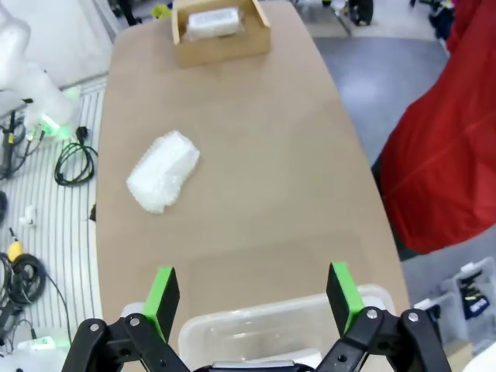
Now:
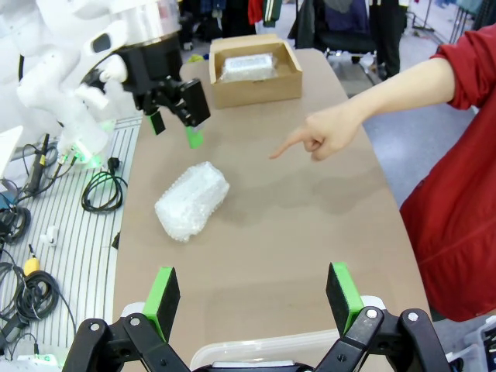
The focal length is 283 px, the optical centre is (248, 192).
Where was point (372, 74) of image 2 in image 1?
[343, 17]
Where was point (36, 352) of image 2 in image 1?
[34, 337]
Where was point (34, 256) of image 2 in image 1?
[16, 239]
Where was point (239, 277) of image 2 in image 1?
[216, 244]
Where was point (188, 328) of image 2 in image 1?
hidden
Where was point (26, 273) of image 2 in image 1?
[12, 259]
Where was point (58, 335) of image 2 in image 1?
[51, 315]
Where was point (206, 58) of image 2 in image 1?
[170, 8]
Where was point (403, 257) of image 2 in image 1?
[375, 218]
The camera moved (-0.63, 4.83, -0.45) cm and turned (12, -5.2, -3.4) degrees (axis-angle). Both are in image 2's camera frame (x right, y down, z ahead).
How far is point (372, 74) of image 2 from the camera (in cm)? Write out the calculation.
Same point in image 1: (343, 17)
Lens distortion: too large to triangulate
Estimated depth ≈ 234.9 cm
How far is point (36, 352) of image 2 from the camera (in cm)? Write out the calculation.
Same point in image 1: (34, 337)
Lens distortion: too large to triangulate
Estimated depth ≈ 48.6 cm
